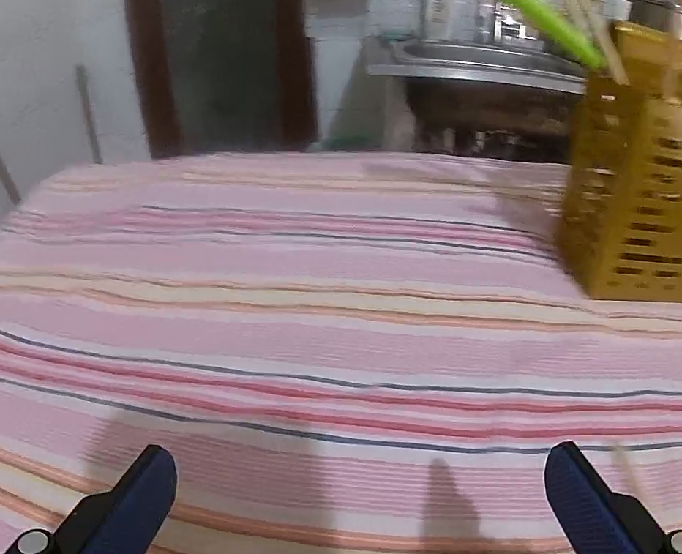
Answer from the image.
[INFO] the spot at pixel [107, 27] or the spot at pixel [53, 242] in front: The spot at pixel [53, 242]
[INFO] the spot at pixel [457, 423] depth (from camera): 7.0 in
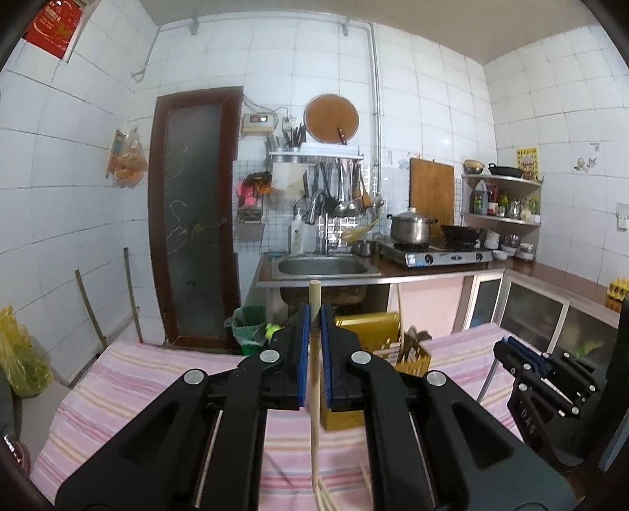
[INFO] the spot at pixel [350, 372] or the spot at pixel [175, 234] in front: The spot at pixel [350, 372]
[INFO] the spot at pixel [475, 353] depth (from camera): 17.5 in
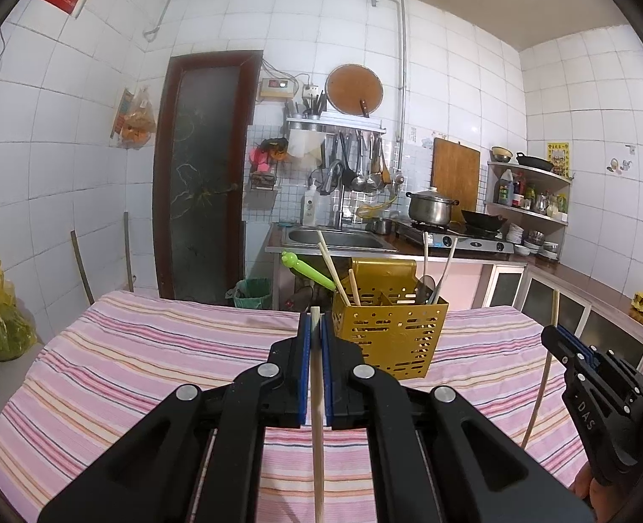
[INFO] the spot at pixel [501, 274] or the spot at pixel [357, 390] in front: The spot at pixel [357, 390]
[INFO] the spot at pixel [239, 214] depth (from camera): 60.6 in
